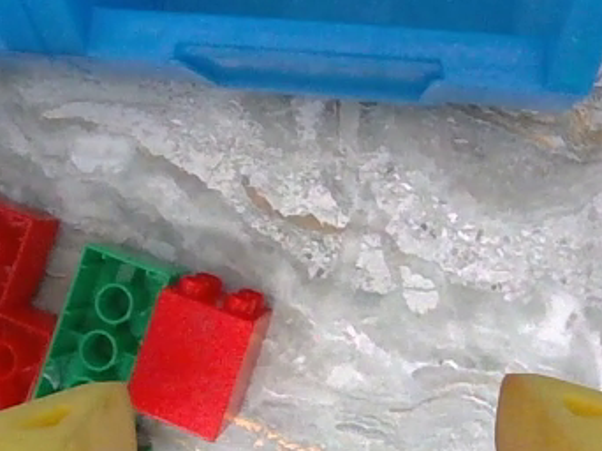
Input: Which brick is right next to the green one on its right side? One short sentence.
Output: A red brick is next to the green one on its right.
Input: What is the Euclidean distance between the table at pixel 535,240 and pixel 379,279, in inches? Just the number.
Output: 2.1
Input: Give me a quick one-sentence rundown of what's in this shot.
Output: A few red and green toy bricks lie on a grey-and-white marbled surface, with a blue plastic item at the top and yellow gripper fingers at the bottom corners.
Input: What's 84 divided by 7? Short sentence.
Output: 84 divided by 7 is 12.
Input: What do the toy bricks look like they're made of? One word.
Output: Plastic
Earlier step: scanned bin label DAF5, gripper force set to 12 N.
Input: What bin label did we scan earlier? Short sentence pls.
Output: The scanned bin label was DAF5.
